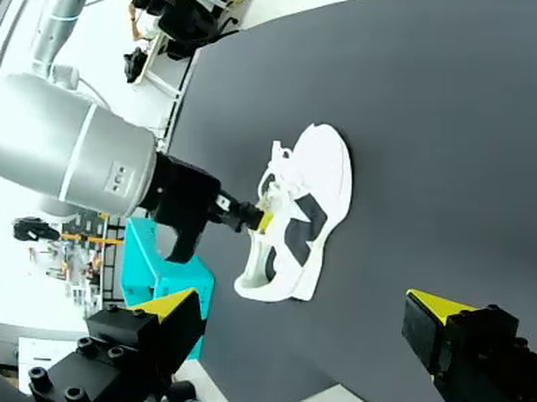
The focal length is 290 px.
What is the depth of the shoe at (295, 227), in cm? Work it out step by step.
Physical size ≈ 29.2 cm
Opposite edges: (278, 300), (321, 124)
Size in pixels = sqrt((321 - 278)^2 + (300 - 124)^2) = 181 px
Distance from the camera = focal length * physical size / size in pixels = 290 * 29.2 / 181 = 46.8 cm
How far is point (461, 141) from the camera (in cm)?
32.4
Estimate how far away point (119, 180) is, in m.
0.213
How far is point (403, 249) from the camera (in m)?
0.359
